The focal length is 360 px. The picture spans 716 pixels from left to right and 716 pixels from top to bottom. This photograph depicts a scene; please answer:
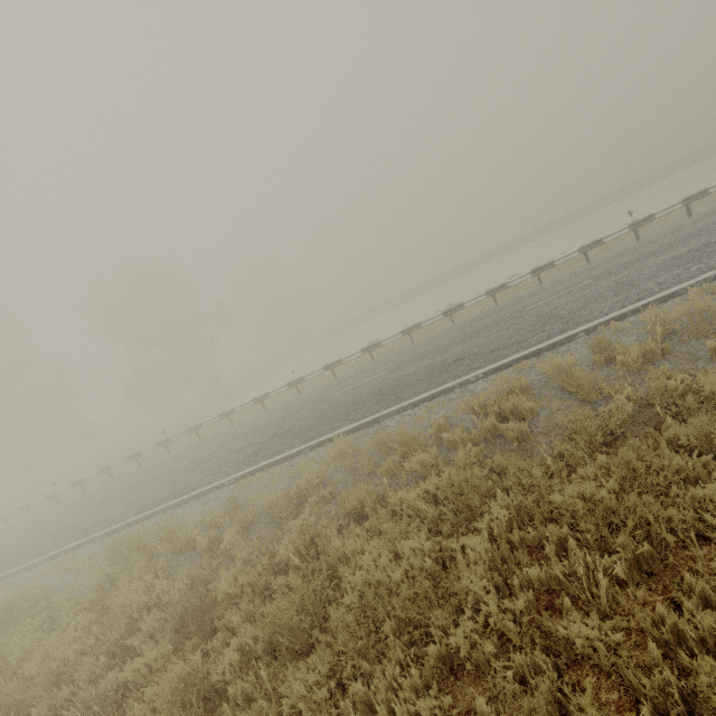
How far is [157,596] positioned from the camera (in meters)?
6.35

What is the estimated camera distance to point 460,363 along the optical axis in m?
10.1

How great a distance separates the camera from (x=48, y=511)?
63.3 feet

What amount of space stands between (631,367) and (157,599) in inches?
363

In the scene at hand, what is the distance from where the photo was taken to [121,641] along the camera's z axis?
17.7ft

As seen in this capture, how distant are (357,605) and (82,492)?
81.6ft

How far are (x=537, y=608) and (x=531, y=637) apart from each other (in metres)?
0.28

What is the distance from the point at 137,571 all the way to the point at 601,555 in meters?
8.38

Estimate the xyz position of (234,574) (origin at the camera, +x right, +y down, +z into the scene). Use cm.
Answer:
(-188, 330, 546)

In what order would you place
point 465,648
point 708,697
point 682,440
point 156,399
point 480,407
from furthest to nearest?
1. point 156,399
2. point 480,407
3. point 682,440
4. point 465,648
5. point 708,697

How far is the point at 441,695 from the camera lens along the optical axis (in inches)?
117

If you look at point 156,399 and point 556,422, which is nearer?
point 556,422

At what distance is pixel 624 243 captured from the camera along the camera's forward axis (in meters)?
16.0

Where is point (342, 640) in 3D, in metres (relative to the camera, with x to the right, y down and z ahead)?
(-0.16, 2.93, 3.72)

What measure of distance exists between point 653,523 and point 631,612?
771 mm

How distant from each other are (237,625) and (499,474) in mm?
4167

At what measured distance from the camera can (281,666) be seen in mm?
4129

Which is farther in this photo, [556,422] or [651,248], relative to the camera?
[651,248]

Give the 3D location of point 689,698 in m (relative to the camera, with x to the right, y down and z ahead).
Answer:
(2.16, 2.22, 2.33)

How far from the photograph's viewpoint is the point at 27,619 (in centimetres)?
695

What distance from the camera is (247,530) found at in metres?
7.18

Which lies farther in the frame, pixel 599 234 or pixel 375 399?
pixel 599 234

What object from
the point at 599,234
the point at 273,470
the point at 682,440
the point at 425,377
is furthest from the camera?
the point at 599,234
